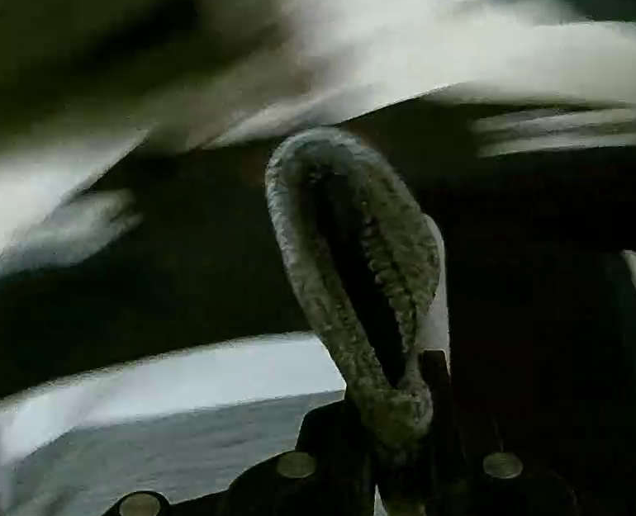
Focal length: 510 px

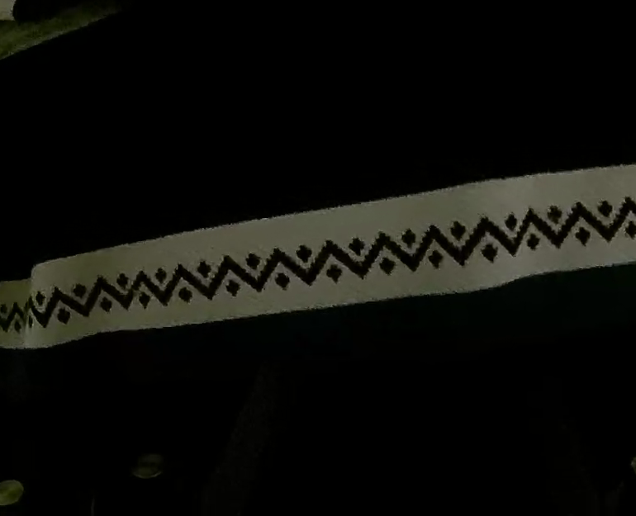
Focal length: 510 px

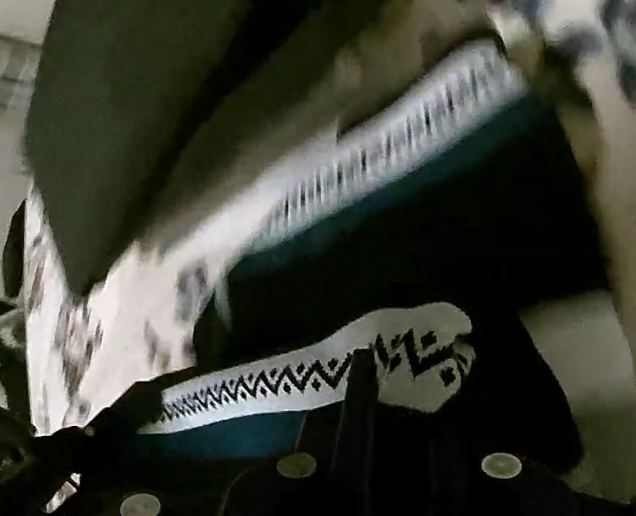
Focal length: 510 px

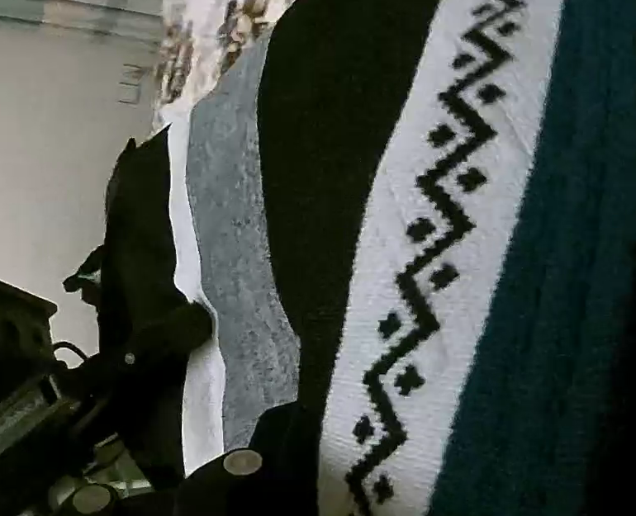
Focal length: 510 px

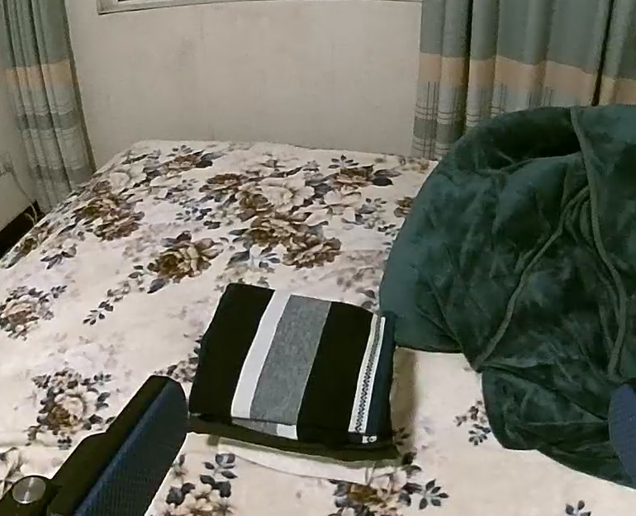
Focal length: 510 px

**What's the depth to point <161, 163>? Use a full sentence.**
The camera sees point <161, 163> at a depth of 139.9 cm.

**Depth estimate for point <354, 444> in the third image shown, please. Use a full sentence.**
Point <354, 444> in the third image shown appears at a camera distance of 9.1 cm.

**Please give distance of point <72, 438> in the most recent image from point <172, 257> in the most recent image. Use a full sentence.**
A straight line from point <72, 438> in the most recent image to point <172, 257> in the most recent image would be 45.2 cm long.

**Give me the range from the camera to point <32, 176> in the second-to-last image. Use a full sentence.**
Point <32, 176> in the second-to-last image lies at roughly 143.2 cm from the camera.

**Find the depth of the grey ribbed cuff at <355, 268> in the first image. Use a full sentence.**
The range from the camera to the grey ribbed cuff at <355, 268> in the first image is 10.2 cm.

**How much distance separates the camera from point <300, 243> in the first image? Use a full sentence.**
Judging by eye, point <300, 243> in the first image is 9.9 cm from the camera.

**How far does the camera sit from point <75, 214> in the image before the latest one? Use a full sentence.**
The range from the camera to point <75, 214> in the image before the latest one is 151.3 cm.

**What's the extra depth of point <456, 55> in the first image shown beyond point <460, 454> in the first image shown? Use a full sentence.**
The camera's distance to point <456, 55> in the first image shown is greater than its distance to point <460, 454> in the first image shown by 18.6 cm.

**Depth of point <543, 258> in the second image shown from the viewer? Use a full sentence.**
From where the picture was taken, point <543, 258> in the second image shown is about 11.2 cm away.

